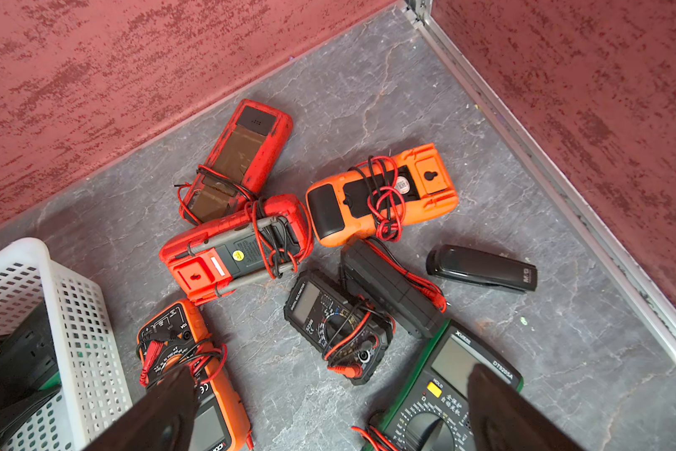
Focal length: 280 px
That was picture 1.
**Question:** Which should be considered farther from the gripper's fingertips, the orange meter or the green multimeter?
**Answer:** the orange meter

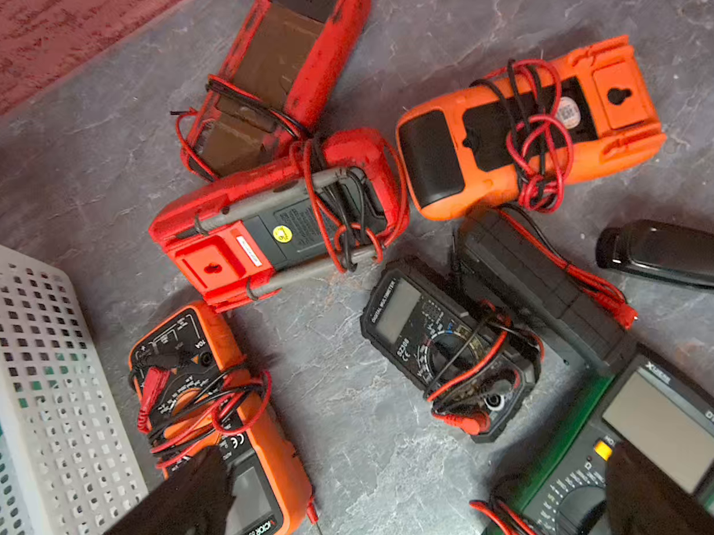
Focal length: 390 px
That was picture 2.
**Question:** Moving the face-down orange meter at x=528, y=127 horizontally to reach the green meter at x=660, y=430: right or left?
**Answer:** right

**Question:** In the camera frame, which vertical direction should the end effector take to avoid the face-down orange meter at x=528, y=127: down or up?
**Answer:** down

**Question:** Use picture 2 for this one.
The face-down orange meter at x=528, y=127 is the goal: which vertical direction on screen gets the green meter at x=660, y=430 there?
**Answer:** up

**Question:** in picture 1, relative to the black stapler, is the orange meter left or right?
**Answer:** left

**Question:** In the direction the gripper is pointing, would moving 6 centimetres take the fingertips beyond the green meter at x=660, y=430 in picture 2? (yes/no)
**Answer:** no

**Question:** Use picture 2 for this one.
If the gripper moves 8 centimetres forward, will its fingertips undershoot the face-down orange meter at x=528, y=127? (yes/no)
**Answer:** yes

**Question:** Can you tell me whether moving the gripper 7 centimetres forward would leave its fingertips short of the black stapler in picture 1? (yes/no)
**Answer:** yes

